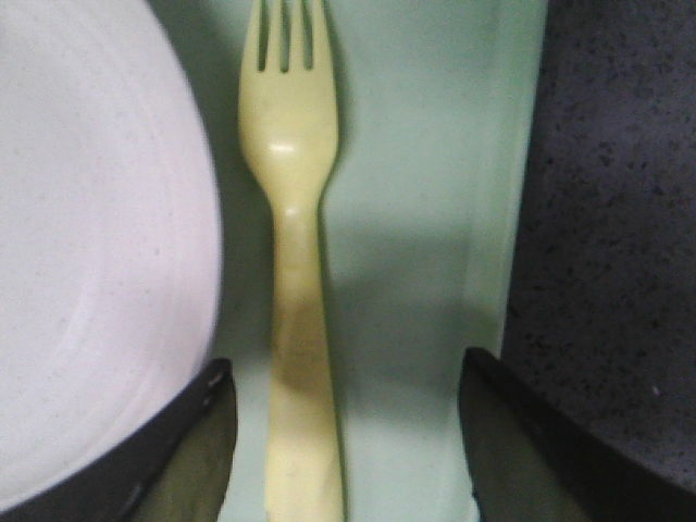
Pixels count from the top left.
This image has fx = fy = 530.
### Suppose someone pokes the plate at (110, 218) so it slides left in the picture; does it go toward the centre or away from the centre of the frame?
away from the centre

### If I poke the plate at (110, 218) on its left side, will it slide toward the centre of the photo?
yes

